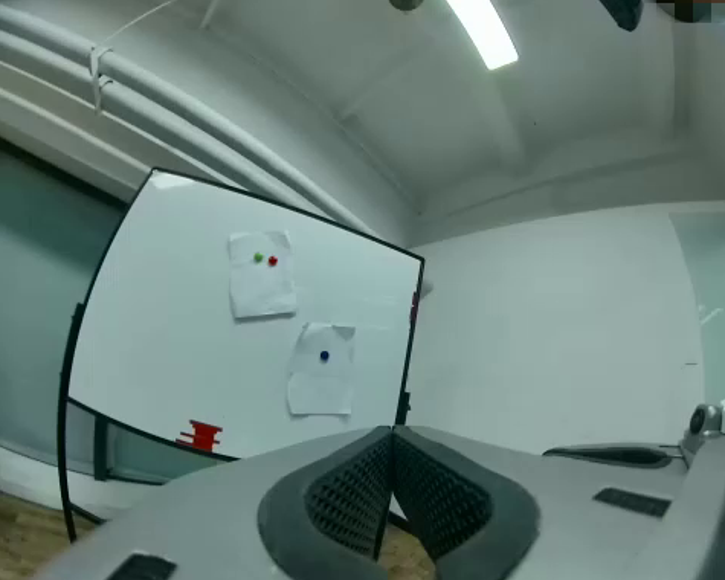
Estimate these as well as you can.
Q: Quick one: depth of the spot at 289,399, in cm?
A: 67.1 cm
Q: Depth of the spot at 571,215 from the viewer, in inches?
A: 52.6 in
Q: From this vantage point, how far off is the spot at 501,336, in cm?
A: 139.5 cm
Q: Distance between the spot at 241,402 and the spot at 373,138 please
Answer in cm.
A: 242.2 cm
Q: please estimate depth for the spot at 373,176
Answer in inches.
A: 90.4 in
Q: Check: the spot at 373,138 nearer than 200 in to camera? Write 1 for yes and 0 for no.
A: 1
